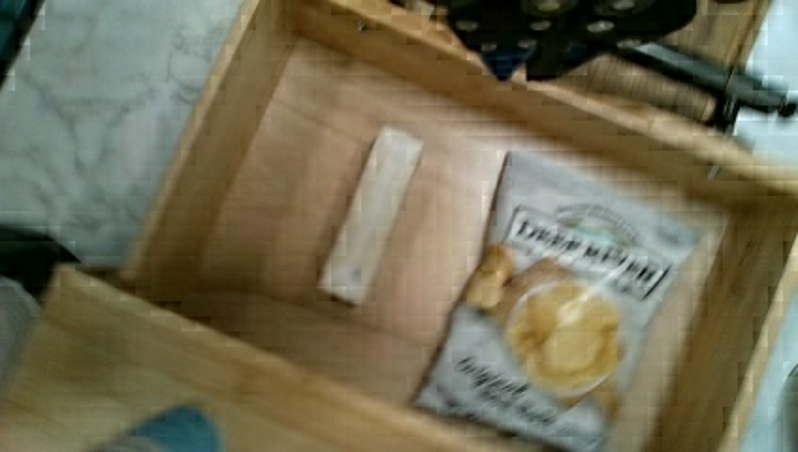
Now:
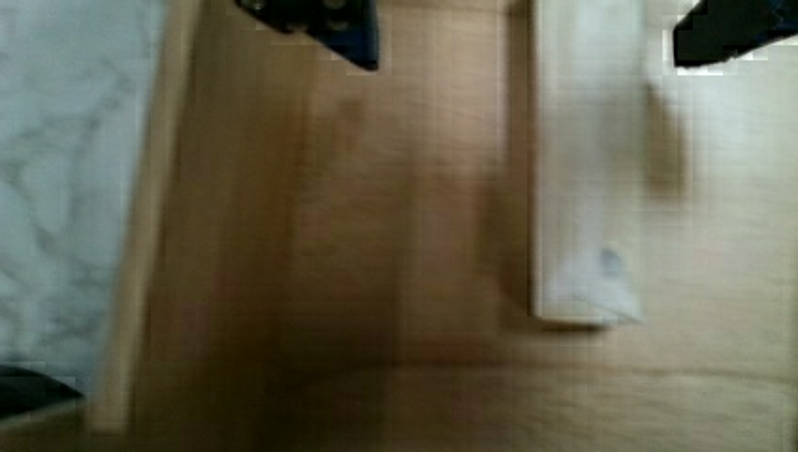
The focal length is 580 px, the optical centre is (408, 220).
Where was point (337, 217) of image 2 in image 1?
[246, 212]
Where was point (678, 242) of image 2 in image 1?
[402, 273]
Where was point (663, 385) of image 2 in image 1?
[372, 335]
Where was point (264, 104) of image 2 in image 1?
[222, 156]
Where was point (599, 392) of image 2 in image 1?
[343, 331]
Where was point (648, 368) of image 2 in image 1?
[368, 326]
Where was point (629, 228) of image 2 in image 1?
[368, 262]
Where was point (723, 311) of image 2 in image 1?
[410, 310]
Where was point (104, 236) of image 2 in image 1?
[116, 177]
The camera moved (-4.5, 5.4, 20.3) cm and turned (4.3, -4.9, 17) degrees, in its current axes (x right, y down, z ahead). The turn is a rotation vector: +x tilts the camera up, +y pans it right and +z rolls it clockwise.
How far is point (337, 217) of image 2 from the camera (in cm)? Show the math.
Same point in image 1: (246, 212)
Lens distortion: small
Corrected for the turn = (246, 212) rotated by (-4.3, 4.9, -17) degrees = (308, 295)
Parallax in y = 295 − 217 = 78 px
Pixels from centre = 295 − 220 = 75 px
Depth = (focal length × move down − pixels from centre × move ahead) / parallax = (580 × 5.4 − 75 × 20.3) / 78 = (3132 − 1522.5) / 78 = 1609.5 / 78 = 20.6 cm
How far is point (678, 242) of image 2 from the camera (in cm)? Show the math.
Same point in image 1: (402, 273)
Lens distortion: small
Corrected for the turn = (402, 273) rotated by (-4.3, 4.9, -17) degrees = (474, 309)
Parallax in x = 474 − 678 = -204 px
Pixels from centre = 474 − 408 = 66 px
Depth = (focal length × move right − pixels from centre × move ahead) / parallax = (580 × (-4.5) − 66 × 20.3) / (-204) = (-2610 − 1339.8) / (-204) = -3949.8 / (-204) = 19.4 cm
